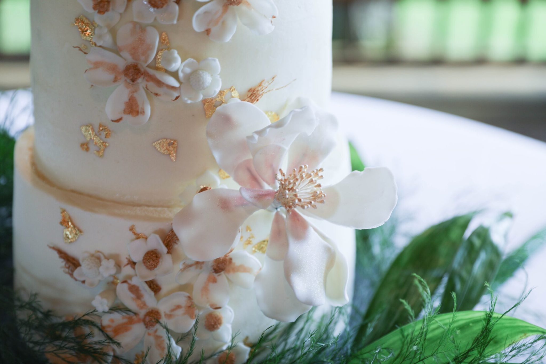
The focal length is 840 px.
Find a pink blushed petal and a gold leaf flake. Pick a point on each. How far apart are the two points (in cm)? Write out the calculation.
Pink blushed petal: pixel (307, 261), depth ≈ 45.9 cm
Gold leaf flake: pixel (218, 100), depth ≈ 47.0 cm
Offset in the image plane ≈ 10.2 cm
Depth offset = 47.0 − 45.9 = 1.1 cm
Straight-line distance = √(offset in the image plane² + depth offset²) = √(10.2² + 1.1²) = 10.3 cm
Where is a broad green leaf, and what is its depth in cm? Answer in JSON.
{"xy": [401, 278], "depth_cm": 59.1}
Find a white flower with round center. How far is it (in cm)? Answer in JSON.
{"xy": [285, 199], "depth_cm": 45.9}
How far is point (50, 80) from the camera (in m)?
0.482
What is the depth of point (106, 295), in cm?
48.9
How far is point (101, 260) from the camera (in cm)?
48.9
